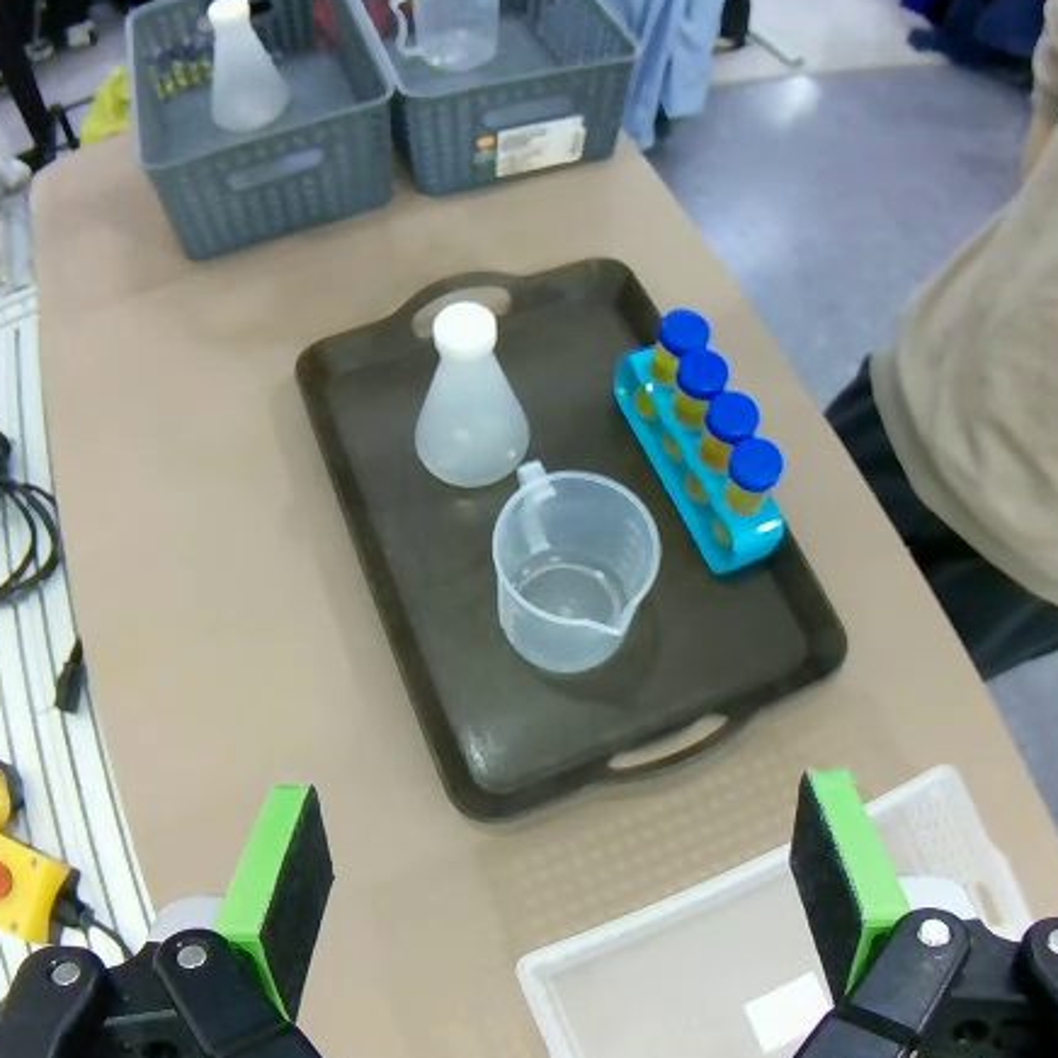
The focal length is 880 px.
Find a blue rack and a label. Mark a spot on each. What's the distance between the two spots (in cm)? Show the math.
Blue rack: at (731, 542), depth ≈ 57.7 cm
Label: at (537, 144), depth ≈ 75.5 cm
Difference in the image plane ≈ 39.0 cm
Depth difference = 75.5 - 57.7 = 17.8 cm
Total distance = sqrt(difference in the image plane^2 + depth difference^2) = sqrt(39.0^2 + 17.8^2) = 42.9 cm
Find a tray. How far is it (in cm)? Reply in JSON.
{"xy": [721, 646], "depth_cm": 59.7}
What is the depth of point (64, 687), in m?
0.68
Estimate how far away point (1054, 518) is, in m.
0.63
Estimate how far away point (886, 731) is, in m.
0.58
